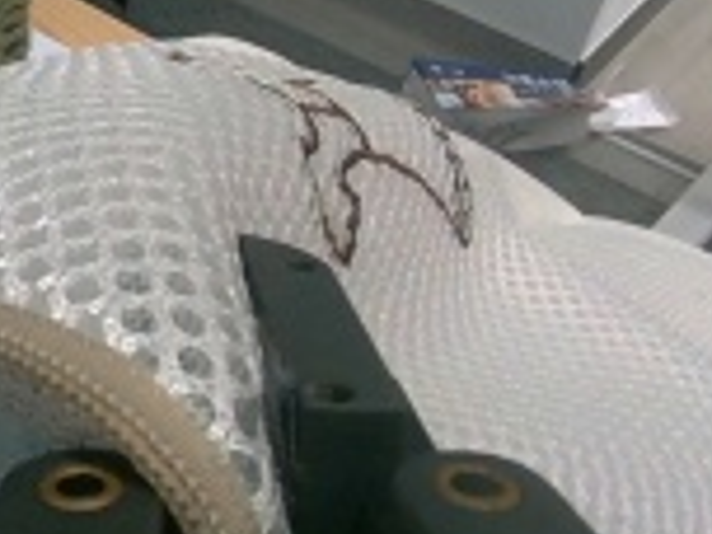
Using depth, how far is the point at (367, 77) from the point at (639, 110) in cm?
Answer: 41
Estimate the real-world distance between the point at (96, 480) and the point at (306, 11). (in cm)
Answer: 174
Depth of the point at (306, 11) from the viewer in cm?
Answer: 176
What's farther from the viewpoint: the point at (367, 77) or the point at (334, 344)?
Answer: point at (367, 77)
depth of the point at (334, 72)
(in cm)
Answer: 165
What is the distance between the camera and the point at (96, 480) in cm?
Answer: 8
